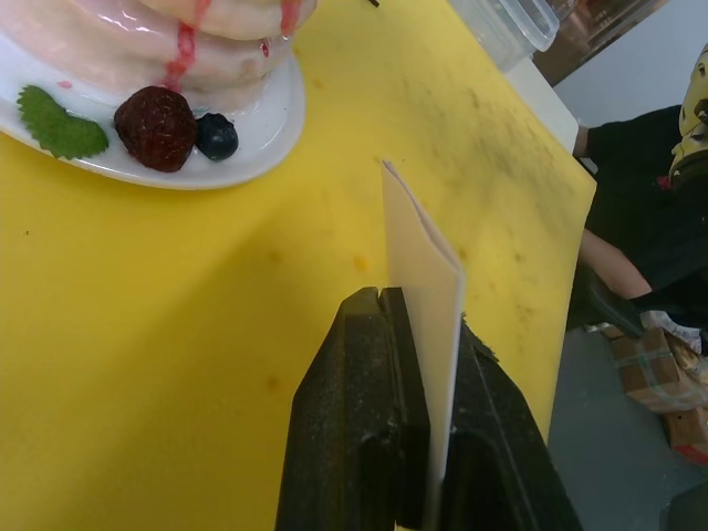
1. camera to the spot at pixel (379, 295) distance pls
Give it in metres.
0.078 m.
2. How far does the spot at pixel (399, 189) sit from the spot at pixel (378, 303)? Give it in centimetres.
2.9 cm.
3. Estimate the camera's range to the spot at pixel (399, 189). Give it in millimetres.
91 mm.
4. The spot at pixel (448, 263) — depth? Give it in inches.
2.4 in.
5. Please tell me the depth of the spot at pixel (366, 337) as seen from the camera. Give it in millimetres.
62 mm.
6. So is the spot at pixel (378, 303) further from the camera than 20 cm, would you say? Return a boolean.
False
